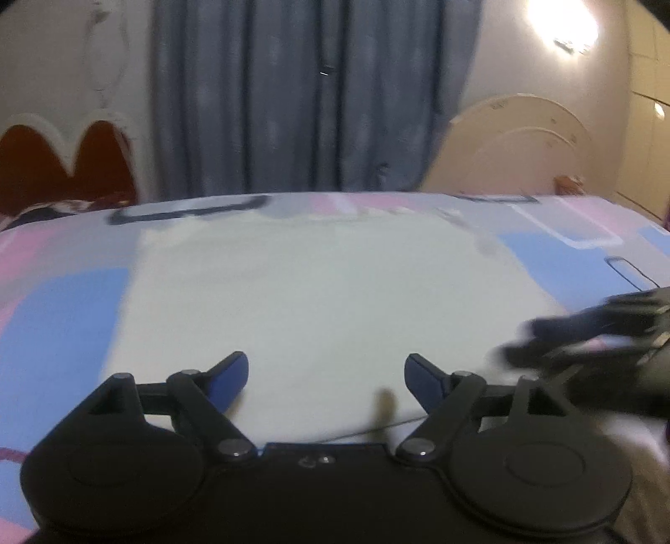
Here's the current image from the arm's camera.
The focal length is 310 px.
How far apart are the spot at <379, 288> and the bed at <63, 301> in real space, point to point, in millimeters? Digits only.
321
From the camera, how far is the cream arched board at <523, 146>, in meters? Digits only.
1.410
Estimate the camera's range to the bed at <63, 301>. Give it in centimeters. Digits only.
23.3
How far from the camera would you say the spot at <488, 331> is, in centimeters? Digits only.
23.4
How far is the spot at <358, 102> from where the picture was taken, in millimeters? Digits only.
1129
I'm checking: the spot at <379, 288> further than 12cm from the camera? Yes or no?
Yes
